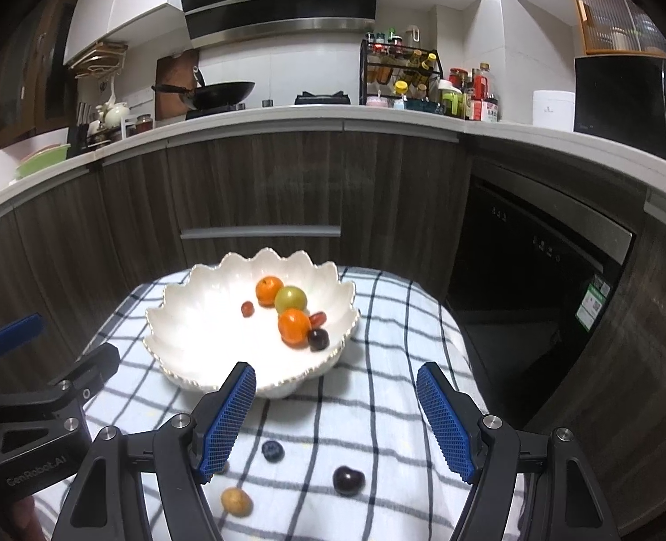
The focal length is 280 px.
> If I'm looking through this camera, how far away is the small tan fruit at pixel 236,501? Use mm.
approximately 158 millimetres
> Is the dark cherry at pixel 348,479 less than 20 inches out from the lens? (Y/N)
Y
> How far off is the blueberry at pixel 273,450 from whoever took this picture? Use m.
approximately 0.216 metres
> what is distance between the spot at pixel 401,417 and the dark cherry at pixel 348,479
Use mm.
approximately 98 millimetres
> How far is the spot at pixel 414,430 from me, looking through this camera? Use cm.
approximately 23.6 centimetres
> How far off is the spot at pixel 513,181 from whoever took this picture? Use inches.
approximately 20.5 inches
